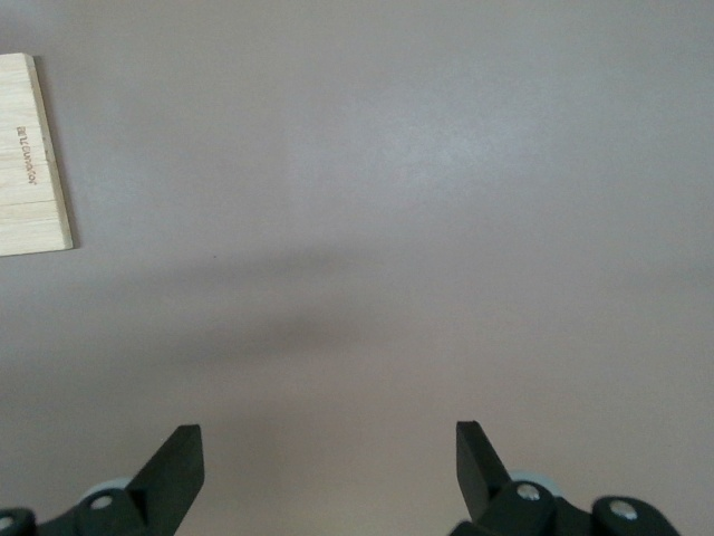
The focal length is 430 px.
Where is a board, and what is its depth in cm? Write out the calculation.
Pixel: (34, 212)
Edge pixels: (36, 72), (36, 251)
Size in pixels = 251 - 72 = 179 px
Physical size ≈ 21.9 cm
Distance = focal length × physical size / size in pixels = 430 × 21.9 / 179 = 52.6 cm
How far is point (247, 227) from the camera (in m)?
0.56
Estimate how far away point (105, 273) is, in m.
0.57
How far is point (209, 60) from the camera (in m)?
0.52
